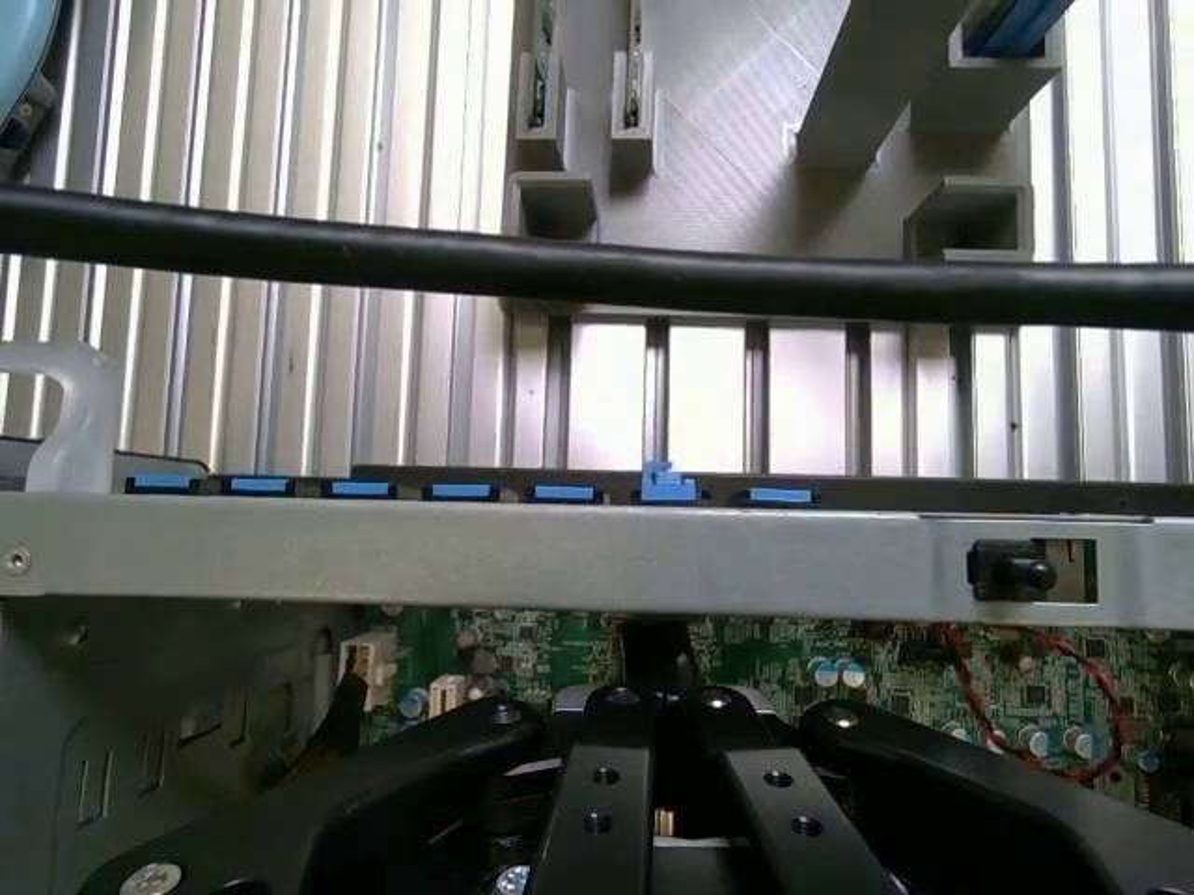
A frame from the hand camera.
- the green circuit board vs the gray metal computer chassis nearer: The gray metal computer chassis.
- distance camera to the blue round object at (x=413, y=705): 10.2 in.
